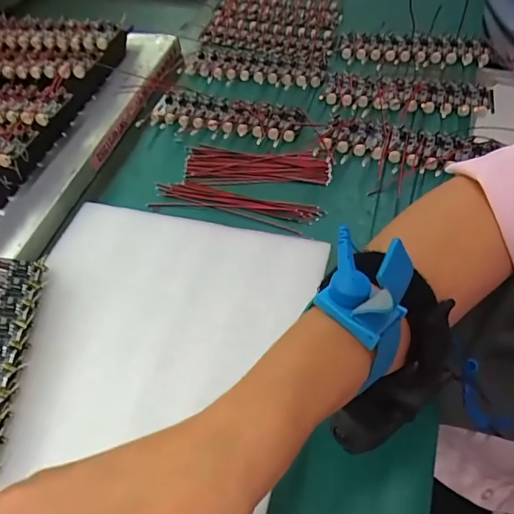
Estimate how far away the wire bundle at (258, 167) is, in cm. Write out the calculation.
Edges: (185, 163), (331, 172)
Actual span ≈ 13.4 cm
Span in pixels = √((331 − 185)² + (172 − 163)²) = 146 px
Focal length ≈ 460 px
Distance from the camera = focal length × actual span / span in pixels = 460 × 13.4 / 146 = 42.2 cm
